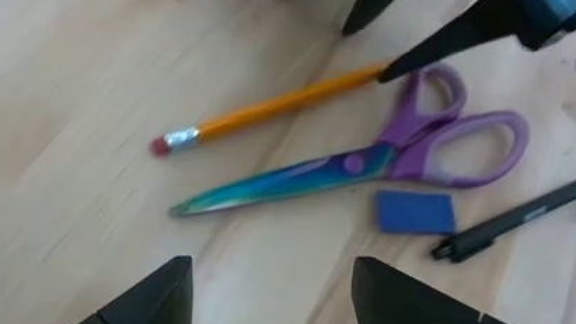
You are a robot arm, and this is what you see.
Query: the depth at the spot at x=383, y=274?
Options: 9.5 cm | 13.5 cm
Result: 9.5 cm
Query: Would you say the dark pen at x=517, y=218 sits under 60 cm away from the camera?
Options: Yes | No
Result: Yes
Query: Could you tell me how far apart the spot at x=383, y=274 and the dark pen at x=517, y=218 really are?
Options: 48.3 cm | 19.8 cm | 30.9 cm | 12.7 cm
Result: 19.8 cm
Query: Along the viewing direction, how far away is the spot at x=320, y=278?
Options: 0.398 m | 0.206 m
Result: 0.206 m
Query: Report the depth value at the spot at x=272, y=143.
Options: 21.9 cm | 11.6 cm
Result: 21.9 cm
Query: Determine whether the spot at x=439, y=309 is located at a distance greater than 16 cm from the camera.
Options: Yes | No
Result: No
